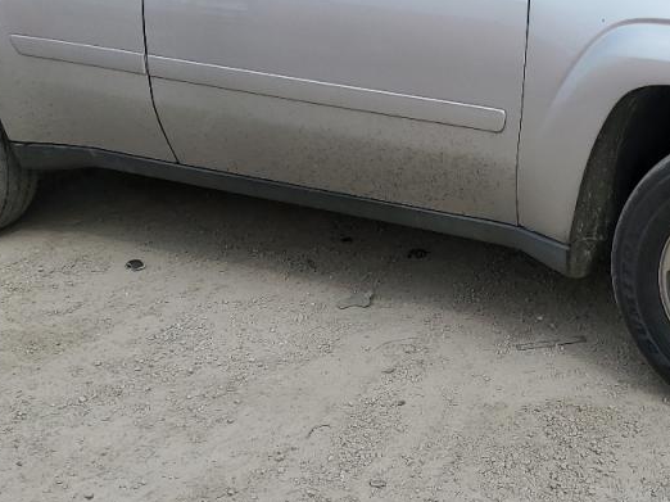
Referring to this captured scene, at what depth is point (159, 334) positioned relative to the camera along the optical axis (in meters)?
4.40

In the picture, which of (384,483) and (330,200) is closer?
(384,483)

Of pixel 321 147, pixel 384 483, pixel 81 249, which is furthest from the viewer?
pixel 81 249

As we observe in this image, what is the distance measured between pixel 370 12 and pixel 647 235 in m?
1.00

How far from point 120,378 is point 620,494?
62.2 inches

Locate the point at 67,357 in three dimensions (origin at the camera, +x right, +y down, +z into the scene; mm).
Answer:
(-805, 319, 4291)

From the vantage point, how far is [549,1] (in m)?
3.48

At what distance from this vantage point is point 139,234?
5257mm

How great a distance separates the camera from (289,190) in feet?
14.1

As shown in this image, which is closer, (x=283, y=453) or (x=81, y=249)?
(x=283, y=453)

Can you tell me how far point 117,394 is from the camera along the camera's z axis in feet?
13.2

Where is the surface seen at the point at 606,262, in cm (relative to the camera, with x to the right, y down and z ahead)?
(88, 4, 438)

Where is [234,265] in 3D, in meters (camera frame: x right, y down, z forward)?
(-0.35, 0.05, 4.89)

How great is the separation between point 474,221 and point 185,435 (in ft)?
3.27

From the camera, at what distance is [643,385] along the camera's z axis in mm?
3774

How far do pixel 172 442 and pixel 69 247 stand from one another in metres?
1.64

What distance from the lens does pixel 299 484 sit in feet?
11.4

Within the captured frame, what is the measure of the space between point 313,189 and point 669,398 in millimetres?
1273

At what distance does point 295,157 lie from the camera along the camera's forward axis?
13.7 feet

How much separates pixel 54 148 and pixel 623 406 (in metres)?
2.22

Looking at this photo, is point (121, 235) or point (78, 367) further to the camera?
point (121, 235)

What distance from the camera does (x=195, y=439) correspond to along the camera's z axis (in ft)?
12.2

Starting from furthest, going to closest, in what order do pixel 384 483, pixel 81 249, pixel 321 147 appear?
1. pixel 81 249
2. pixel 321 147
3. pixel 384 483
